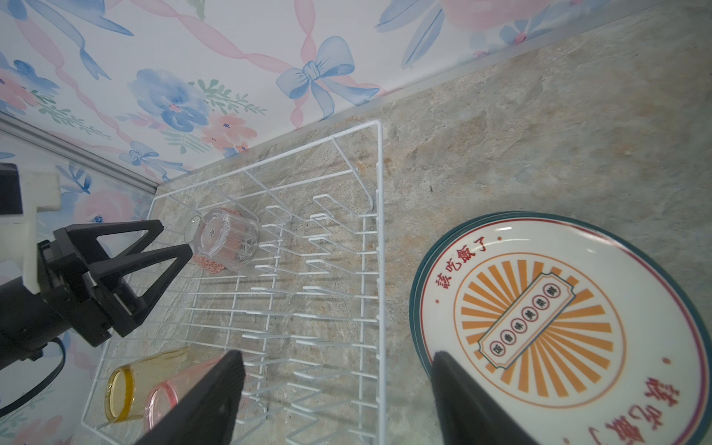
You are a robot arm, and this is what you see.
In the comparison between the spot at x=494, y=303 and the spot at x=366, y=417, the closer to the camera is the spot at x=494, y=303.
In this image, the spot at x=144, y=96 is behind the spot at x=217, y=388 by roughly 41.5 cm.
The camera's distance to the spot at x=487, y=246 comes out to 24.0 cm.
The picture puts the spot at x=467, y=272 at a depth of 24.4 cm.
The distance from the spot at x=493, y=237 to the spot at x=144, y=96 is 63.4 cm.
The camera is separated from the spot at x=493, y=237 by 23.9 cm.
Measured in 3D, the distance from the spot at x=494, y=303 to the spot at x=487, y=246 is 5.0 cm.
